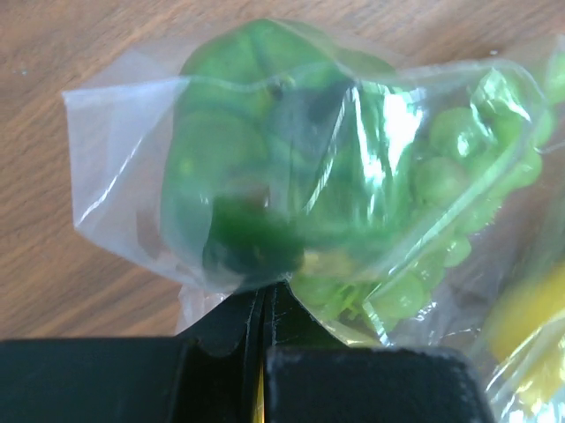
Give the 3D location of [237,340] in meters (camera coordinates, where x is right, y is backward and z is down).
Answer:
(-0.011, -0.071, 0.026)

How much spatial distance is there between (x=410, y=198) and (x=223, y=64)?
99 mm

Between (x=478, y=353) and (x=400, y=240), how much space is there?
0.383 feet

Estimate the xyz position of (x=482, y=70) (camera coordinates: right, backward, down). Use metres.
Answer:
(0.084, -0.147, -0.062)

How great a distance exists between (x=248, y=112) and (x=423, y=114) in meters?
0.077

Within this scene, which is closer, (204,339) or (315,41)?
(204,339)

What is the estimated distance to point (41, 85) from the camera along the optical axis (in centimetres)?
14.5

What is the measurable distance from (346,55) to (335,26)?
12 millimetres

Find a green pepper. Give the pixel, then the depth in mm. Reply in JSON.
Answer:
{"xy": [256, 168], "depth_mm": 141}

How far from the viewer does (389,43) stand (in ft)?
0.468

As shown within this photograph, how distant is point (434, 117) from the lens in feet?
0.499

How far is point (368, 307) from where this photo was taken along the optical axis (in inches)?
6.41

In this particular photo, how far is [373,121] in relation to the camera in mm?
146

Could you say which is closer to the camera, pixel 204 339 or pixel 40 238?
pixel 204 339

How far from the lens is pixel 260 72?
0.142 m

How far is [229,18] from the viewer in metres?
0.137

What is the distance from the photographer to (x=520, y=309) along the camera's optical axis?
20.0 cm

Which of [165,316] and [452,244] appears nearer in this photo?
[452,244]
